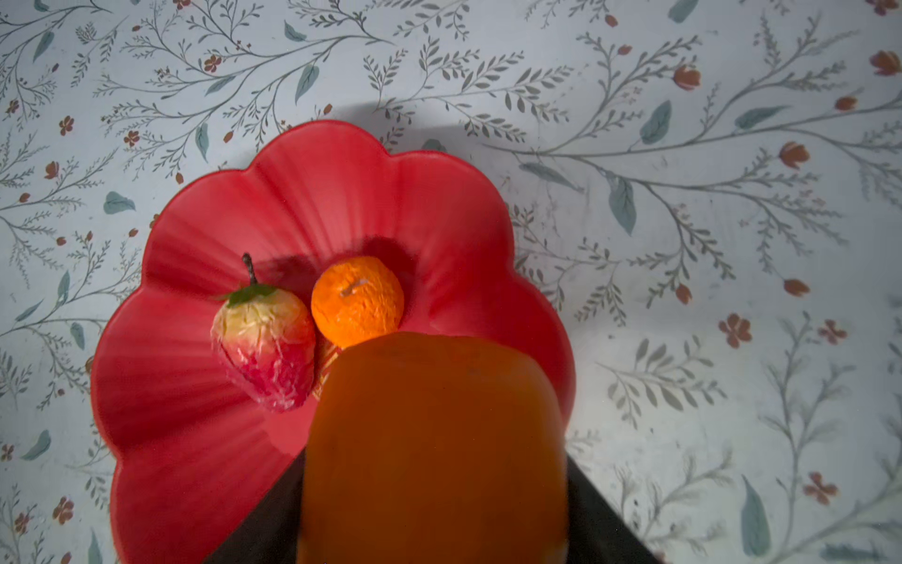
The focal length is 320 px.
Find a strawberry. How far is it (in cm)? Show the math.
Location: (266, 344)
Edge pixels: (224, 303), (313, 380)
Size in pixels = sqrt((313 - 224)^2 + (380 - 303)^2) = 118 px
Real size ≈ 6.4 cm
Distance = focal length * real size / size in pixels = 320 * 6.4 / 118 = 17.4 cm
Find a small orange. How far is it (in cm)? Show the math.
Location: (357, 300)
Edge pixels: (312, 315), (400, 285)
Size in pixels = sqrt((400 - 312)^2 + (315 - 285)^2) = 93 px
Real size ≈ 5.1 cm
Distance = focal length * real size / size in pixels = 320 * 5.1 / 93 = 17.5 cm
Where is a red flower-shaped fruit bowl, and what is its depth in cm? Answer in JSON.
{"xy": [342, 195], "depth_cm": 19.9}
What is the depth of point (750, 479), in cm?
16.5
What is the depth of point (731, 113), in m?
0.195
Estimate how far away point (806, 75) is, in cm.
19.2
